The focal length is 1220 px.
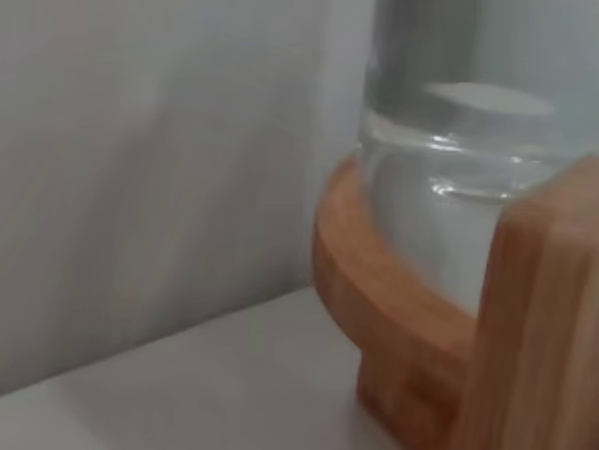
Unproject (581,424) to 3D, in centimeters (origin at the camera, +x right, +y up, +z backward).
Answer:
(4.1, -3.0, -18.5)

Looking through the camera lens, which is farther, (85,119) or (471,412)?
(85,119)

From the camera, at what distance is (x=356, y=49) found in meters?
0.443

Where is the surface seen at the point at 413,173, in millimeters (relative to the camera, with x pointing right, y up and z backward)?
(22, 10, -245)

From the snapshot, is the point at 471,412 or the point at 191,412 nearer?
the point at 471,412

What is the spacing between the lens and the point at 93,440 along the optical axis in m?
0.347

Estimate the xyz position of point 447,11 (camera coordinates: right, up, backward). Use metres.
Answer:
(0.026, 0.038, -0.224)

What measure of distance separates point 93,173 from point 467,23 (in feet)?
0.591

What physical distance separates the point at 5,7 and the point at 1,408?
11.7 centimetres

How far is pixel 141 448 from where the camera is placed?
34.7 cm

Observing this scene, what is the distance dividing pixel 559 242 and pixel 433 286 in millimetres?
68

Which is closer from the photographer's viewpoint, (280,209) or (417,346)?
(417,346)

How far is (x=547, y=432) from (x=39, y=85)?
21.3 centimetres

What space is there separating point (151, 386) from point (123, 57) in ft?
0.334

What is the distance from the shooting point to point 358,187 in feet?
0.871

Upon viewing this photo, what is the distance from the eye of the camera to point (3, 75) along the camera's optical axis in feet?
1.104

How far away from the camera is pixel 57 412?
1.174 feet

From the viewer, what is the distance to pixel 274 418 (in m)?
0.369

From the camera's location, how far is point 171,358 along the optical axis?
39.3cm

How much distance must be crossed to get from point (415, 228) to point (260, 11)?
0.176m

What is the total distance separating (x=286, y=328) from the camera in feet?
1.374
